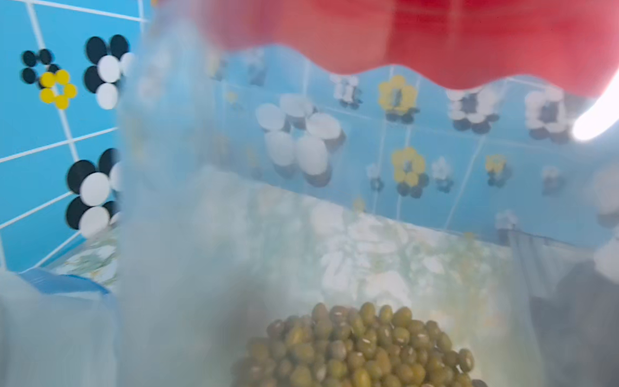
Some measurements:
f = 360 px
i need the depth for point (x=18, y=379)
(A) 28.7 centimetres
(B) 16.6 centimetres
(C) 9.6 centimetres
(D) 5.5 centimetres

(B)

Need the farther of point (x=76, y=282) and point (x=31, y=66) from the camera.
(A) point (x=31, y=66)
(B) point (x=76, y=282)

(A)

Distance of point (x=193, y=377) from camera < 3.4 centimetres?
(A) No
(B) Yes

(A)

Does point (x=108, y=263) lie beyond 34 centimetres of the camera?
(A) No
(B) Yes

(B)

Could you check which is nearer to the camera, point (x=94, y=366) or point (x=108, y=253)?
(A) point (x=94, y=366)
(B) point (x=108, y=253)

(A)

how far away is point (x=108, y=263) from point (x=31, y=66)
(A) 42.4 centimetres
(B) 63.2 centimetres
(C) 94.2 centimetres
(D) 28.5 centimetres

(D)

